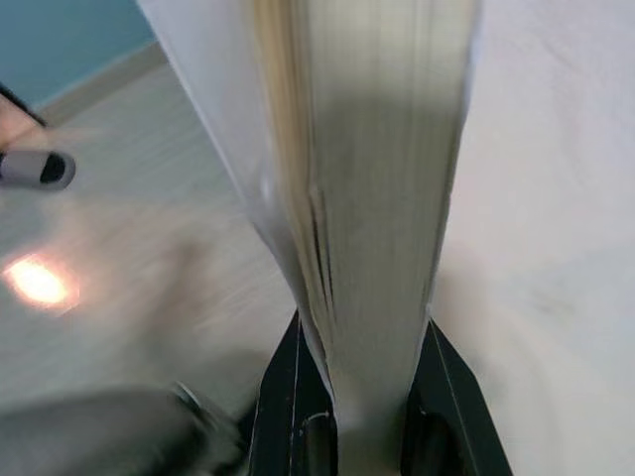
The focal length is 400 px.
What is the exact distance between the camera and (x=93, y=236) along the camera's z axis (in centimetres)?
88.4

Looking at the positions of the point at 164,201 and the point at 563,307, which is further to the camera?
the point at 164,201

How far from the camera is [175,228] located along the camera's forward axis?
0.86 meters

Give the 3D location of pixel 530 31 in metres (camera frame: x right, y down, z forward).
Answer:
(0.159, -0.150, 0.303)

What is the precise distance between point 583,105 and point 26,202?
1.09 m

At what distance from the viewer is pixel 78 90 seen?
106.4 centimetres

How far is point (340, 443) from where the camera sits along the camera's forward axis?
0.07 meters

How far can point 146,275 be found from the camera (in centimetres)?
84.9

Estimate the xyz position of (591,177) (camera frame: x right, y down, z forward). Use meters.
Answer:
(0.166, -0.033, 0.245)

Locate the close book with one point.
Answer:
(368, 198)

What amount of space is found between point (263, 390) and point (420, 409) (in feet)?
0.08

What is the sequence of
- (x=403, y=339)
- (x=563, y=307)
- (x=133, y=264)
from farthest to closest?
(x=133, y=264) → (x=563, y=307) → (x=403, y=339)

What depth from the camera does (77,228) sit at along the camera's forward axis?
89.3 cm

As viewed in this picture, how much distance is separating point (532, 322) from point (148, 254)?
0.80 meters

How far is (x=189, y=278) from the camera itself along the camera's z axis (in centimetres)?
83.3

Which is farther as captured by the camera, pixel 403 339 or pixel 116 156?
pixel 116 156

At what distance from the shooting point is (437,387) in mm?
65

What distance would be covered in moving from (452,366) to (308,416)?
0.03 meters
